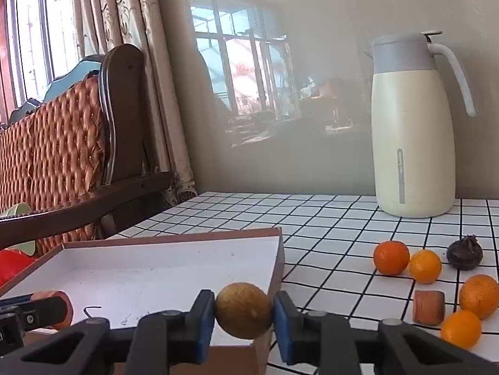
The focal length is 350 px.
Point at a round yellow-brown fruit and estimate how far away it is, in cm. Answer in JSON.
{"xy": [244, 310], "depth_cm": 12.5}
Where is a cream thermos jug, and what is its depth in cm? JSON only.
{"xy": [413, 128], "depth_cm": 44.1}
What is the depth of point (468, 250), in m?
0.316
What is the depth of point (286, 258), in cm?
43.9
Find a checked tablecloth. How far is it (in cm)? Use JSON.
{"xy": [346, 236], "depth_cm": 47.2}
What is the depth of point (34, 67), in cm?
174.3
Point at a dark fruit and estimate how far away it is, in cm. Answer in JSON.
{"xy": [465, 254], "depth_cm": 31.7}
